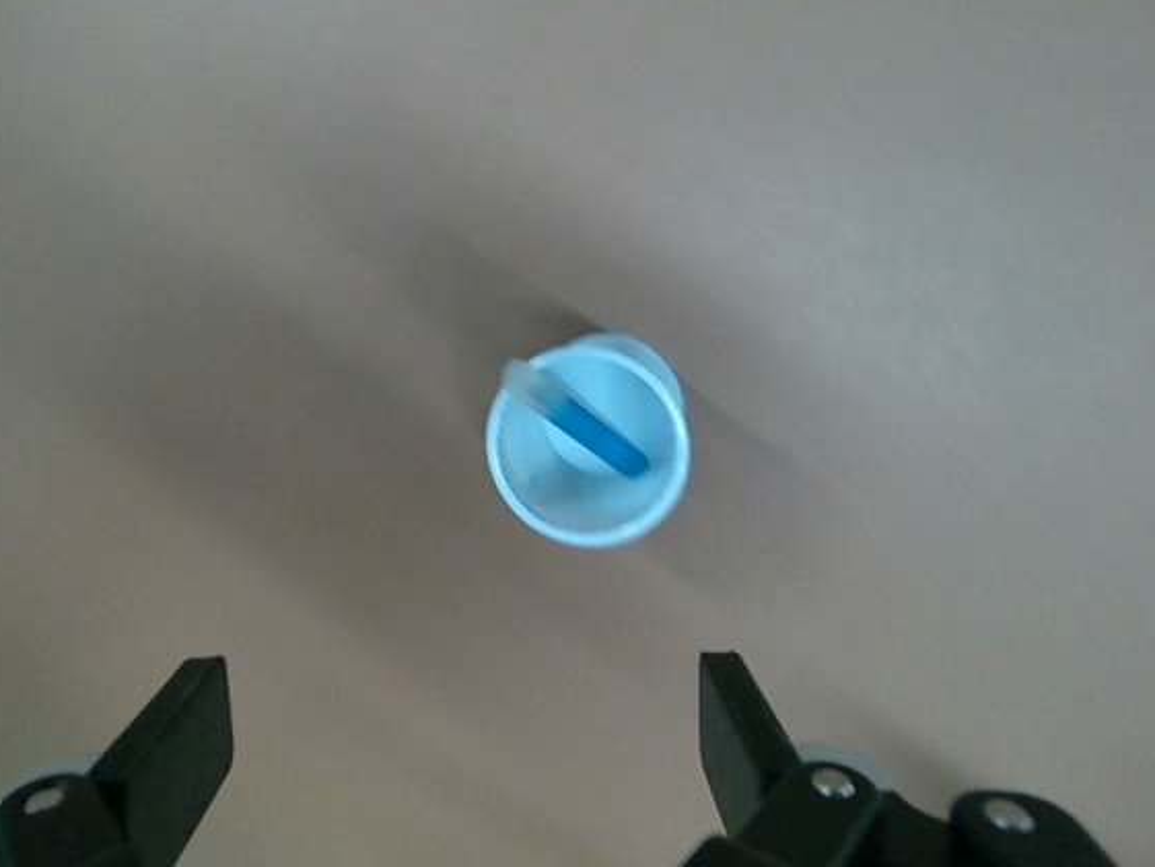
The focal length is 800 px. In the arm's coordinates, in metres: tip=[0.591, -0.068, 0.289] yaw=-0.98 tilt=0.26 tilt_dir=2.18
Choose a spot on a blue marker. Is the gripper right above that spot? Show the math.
Blue marker: at (591, 433)
Where the gripper would land: (615, 442)
Offset right in the picture ≈ -0.009 m
Offset up in the picture ≈ 0.006 m
Picture right, in the arm's axes = (cos(yaw), sin(yaw)) = (cos(-0.98), sin(-0.98)) = (0.557, -0.830)
Picture up, in the arm's axes = (-sin(yaw), cos(yaw)) = (0.830, 0.557)
Move = offset right × picture right + offset up × picture up = -0.009 × (0.557, -0.830) + 0.006 × (0.830, 0.557) = (0.000, 0.011) m
New position = tip + move = (0.591, -0.068) + (0.000, 0.011) = (0.591, -0.057) m
Distance to move = √(0.000² + 0.011²) = 0.011 m
Lined up (within 0.02 m)? 0.011 < 0.02, so yes
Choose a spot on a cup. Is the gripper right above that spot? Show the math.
Cup: at (534, 497)
Where the gripper would land: (615, 442)
Offset right in the picture ≈ -0.034 m
Offset up in the picture ≈ -0.022 m
Picture right, in the arm's axes = (cos(yaw), sin(yaw)) = (cos(-0.98), sin(-0.98)) = (0.557, -0.830)
Picture up, in the arm's axes = (-sin(yaw), cos(yaw)) = (0.830, 0.557)
Move = offset right × picture right + offset up × picture up = -0.034 × (0.557, -0.830) + (-0.022) × (0.830, 0.557) = (-0.037, 0.016) m
New position = tip + move = (0.591, -0.068) + (-0.037, 0.016) = (0.554, -0.052) m
Distance to move = √((-0.037)² + 0.016²) = 0.040 m
Lined up (within 0.02 m)? 0.040 ≥ 0.02, so no
